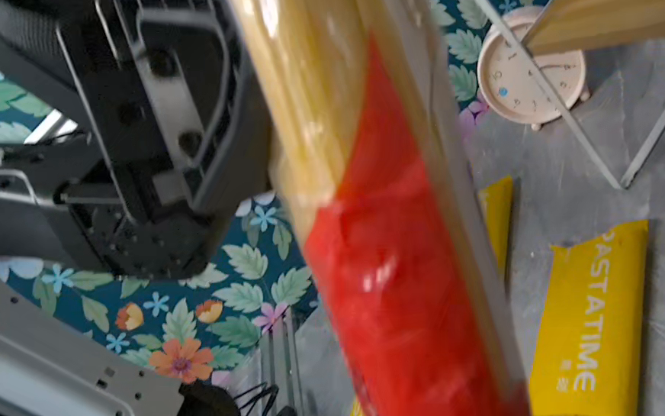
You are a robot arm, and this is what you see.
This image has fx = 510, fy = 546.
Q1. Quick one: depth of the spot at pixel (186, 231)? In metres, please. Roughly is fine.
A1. ~0.29 m

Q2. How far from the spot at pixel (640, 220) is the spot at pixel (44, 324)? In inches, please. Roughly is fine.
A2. ~19 in

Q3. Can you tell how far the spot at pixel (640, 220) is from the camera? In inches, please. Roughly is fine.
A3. ~14 in

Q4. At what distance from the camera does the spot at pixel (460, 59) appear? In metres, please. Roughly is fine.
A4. ~0.78 m

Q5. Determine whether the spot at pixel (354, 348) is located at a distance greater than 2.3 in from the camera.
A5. yes

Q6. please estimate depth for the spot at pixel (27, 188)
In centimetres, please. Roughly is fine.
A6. ~31 cm

